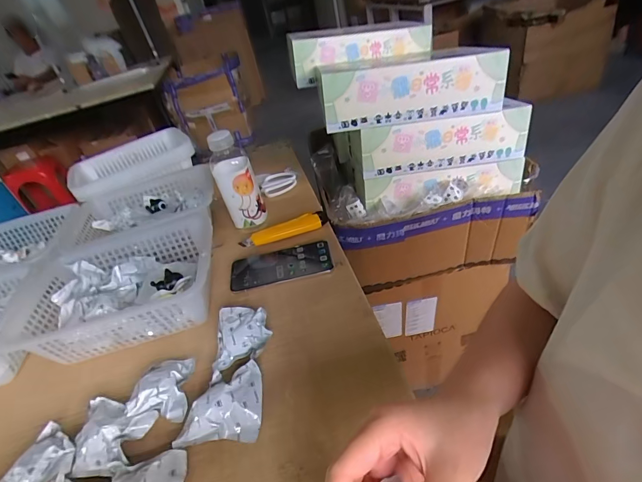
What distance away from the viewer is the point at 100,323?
435 mm

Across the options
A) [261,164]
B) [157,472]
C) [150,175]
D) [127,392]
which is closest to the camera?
[157,472]

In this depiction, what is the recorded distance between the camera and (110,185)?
2.552 feet

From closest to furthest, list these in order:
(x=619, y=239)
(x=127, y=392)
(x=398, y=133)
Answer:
(x=619, y=239) < (x=127, y=392) < (x=398, y=133)

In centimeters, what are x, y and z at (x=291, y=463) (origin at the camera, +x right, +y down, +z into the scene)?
(-2.8, 21.2, 33.7)

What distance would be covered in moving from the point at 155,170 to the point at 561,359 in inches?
32.44

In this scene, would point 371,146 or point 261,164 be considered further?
point 261,164

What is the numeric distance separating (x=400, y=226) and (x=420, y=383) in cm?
64.2

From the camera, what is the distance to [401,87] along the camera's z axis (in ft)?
1.962

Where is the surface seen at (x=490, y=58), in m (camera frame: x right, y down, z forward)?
(0.282, -0.303, 0.587)

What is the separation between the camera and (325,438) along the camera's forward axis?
0.353 m

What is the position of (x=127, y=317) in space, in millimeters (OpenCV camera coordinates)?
(-241, 95, 440)

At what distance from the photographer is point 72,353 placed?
1.547 ft

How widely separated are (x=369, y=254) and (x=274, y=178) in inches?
10.97

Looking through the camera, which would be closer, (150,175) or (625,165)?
(625,165)

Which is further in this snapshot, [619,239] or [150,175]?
[150,175]

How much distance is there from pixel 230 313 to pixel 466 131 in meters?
0.519

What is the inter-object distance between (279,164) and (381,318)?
52.4cm

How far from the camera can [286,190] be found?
76.9cm

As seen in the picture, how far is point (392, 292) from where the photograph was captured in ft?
2.717

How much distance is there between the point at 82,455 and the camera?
0.364 metres

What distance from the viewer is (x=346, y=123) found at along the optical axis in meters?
0.619

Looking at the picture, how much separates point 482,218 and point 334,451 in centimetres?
52.6
